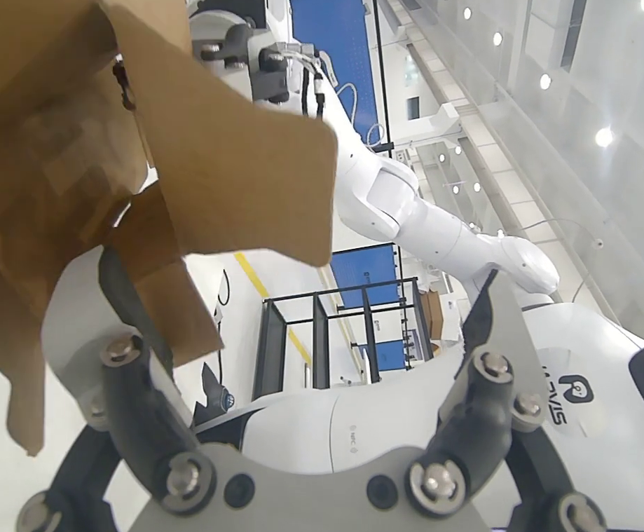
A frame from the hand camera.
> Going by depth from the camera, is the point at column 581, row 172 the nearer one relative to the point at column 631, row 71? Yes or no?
No
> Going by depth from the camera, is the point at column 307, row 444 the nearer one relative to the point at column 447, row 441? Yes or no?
No
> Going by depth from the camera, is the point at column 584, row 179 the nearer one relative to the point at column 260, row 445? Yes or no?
No
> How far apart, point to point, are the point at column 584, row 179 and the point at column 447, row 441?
5.65 m
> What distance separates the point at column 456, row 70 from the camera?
6.20 m
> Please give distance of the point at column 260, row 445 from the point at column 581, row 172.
5.47 m
